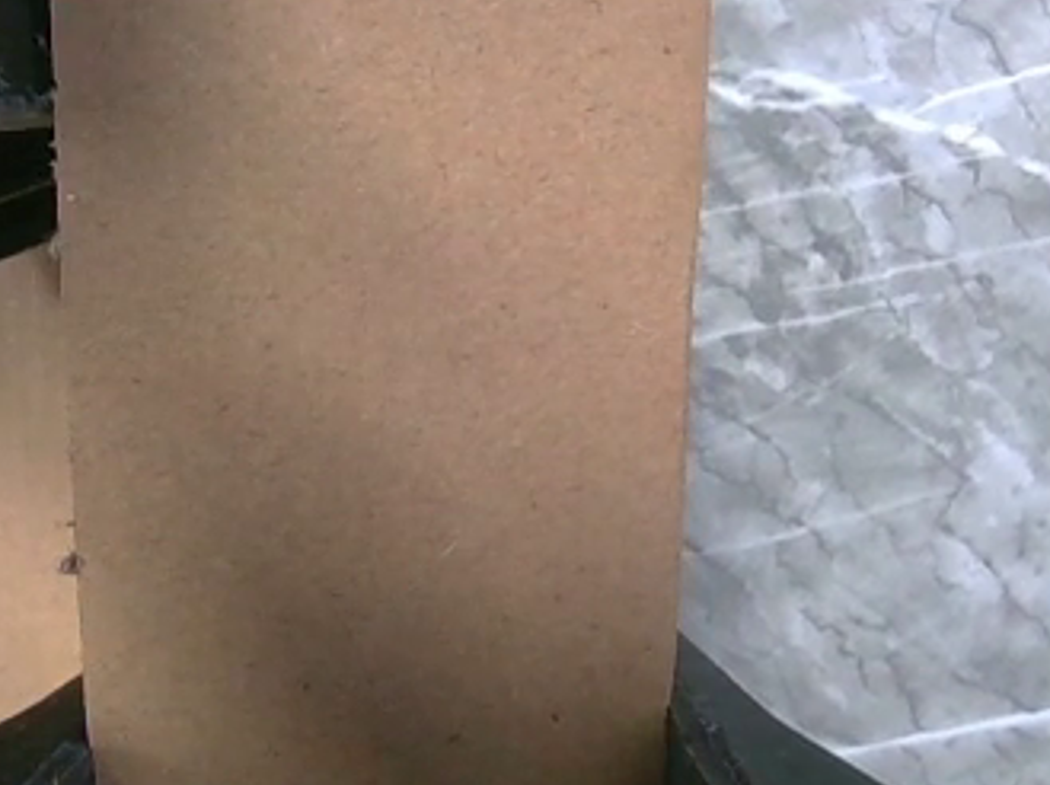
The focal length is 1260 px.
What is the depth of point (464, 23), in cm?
8.9
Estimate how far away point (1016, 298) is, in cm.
19.6
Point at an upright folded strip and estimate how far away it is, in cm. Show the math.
Position in the image: (371, 269)
Edges: (78, 516), (681, 516)
Size in pixels = 681 - 78 = 603 px
Real size ≈ 4.7 cm
Distance = focal length · real size / size in pixels = 1260 · 4.7 / 603 = 9.8 cm
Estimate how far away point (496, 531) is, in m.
0.10
